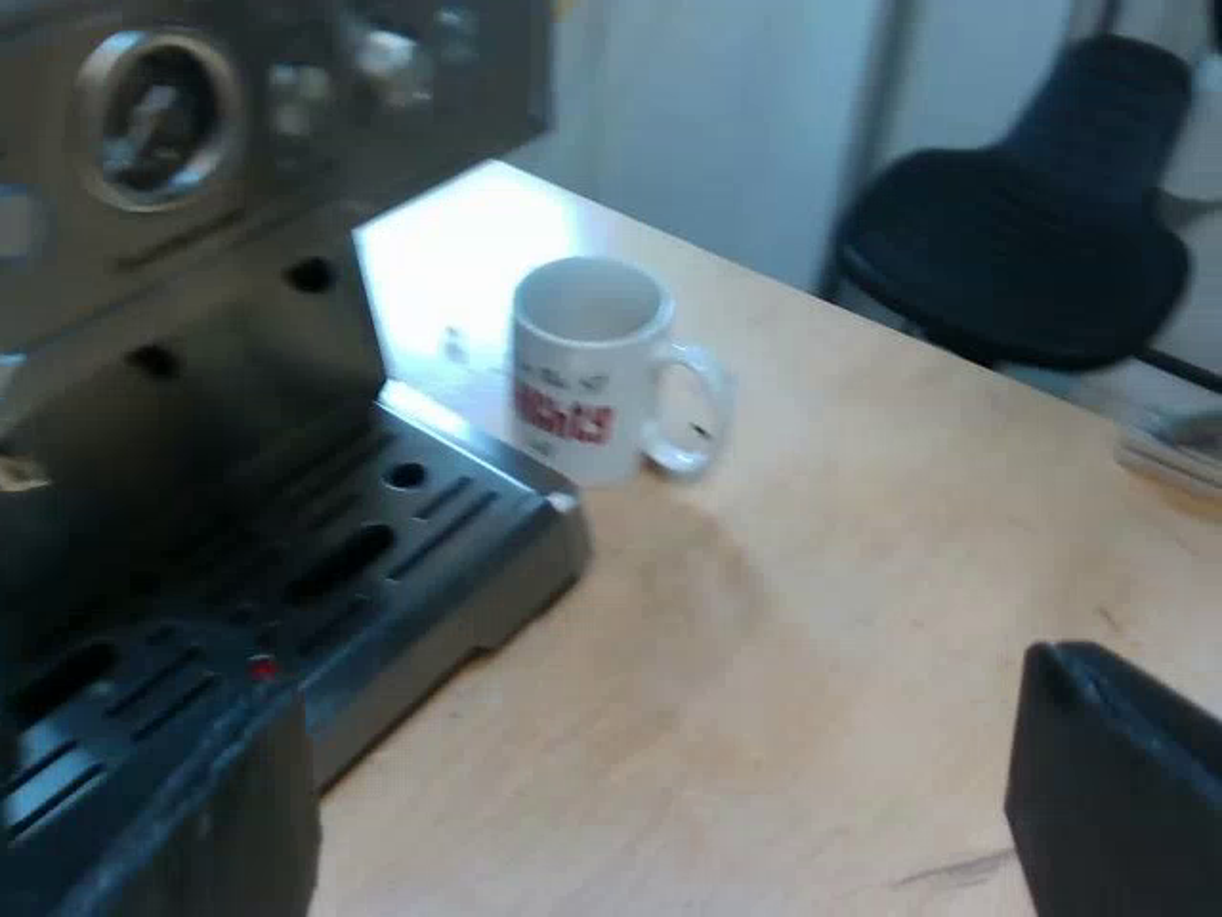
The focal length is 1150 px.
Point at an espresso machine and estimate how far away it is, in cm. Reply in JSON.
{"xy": [252, 558], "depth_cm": 47.8}
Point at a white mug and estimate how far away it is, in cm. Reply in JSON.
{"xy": [596, 348], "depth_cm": 53.8}
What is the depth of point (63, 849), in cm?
8.3
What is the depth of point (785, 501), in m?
0.605
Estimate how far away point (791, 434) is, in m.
0.646
